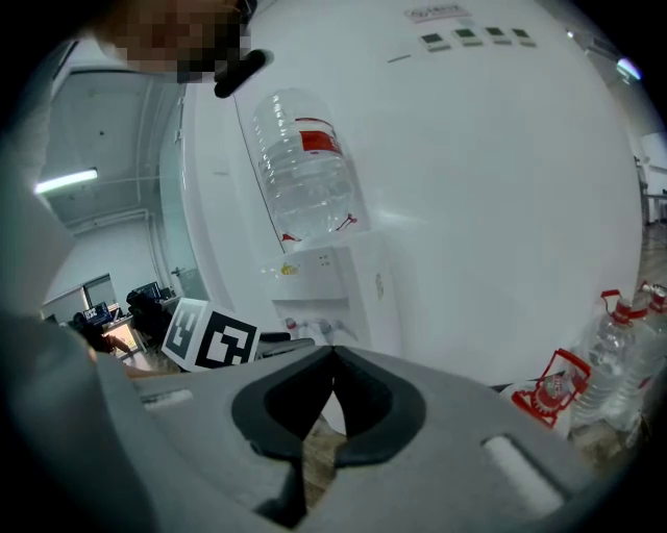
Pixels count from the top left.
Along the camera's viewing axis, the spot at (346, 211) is 15.6 inches out.
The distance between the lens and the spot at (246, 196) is 29.6 inches.
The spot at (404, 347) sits 22.6 inches from the camera.
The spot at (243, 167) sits 27.9 inches from the camera.
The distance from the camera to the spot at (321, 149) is 12.8 inches.
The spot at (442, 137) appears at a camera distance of 13.0 inches.
